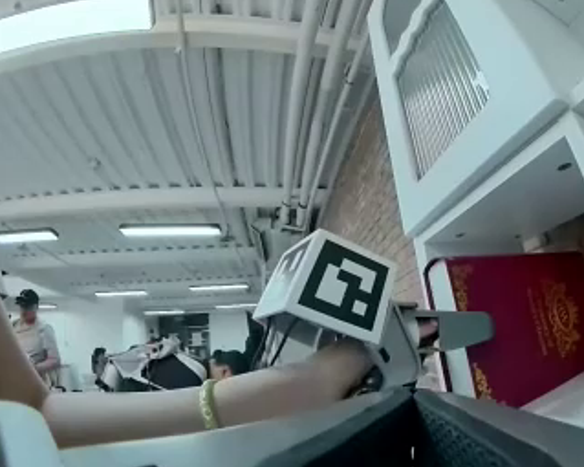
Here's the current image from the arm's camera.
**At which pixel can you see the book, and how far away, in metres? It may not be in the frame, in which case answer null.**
(533, 323), 0.209 m

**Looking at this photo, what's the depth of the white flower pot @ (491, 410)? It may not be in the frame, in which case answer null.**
null

